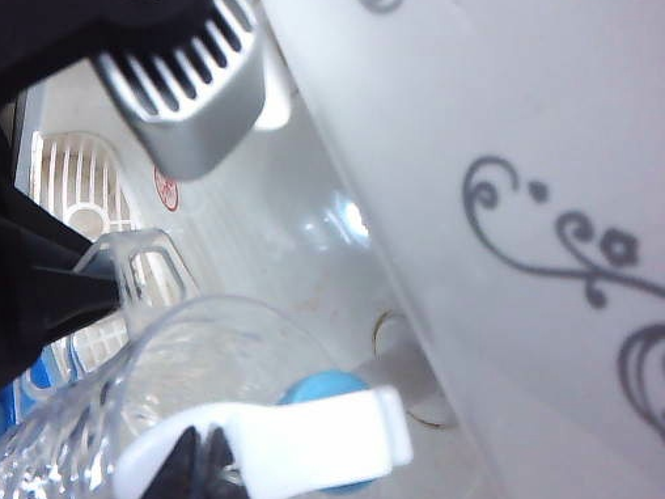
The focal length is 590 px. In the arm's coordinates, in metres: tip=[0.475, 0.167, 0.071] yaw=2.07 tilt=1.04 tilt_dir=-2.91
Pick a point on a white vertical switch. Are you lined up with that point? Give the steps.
White vertical switch: pixel (284, 443)
Going straight down, the gripper lands at: (198, 443)
Error right in the picture ~ 0.013 m
Error up in the picture ~ 0.001 m
Picture right, in the arm's axes = (cos(yaw), sin(yaw)) = (cos(2.07), sin(2.07)) = (-0.479, 0.878)
Picture up, in the arm's axes = (-sin(yaw), cos(yaw)) = (-0.878, -0.479)
Move = error right * picture right + error up * picture up = 0.013 * (-0.479, 0.878) + 0.001 * (-0.878, -0.479) = (-0.007, 0.011) m
Goal = tip + move = (0.475, 0.167) + (-0.007, 0.011) = (0.468, 0.178) m
Length of the move = sqrt((-0.007)**2 + 0.011**2) = 0.013 m
Lined up (within 0.02 m)? 0.013 < 0.02, so yes
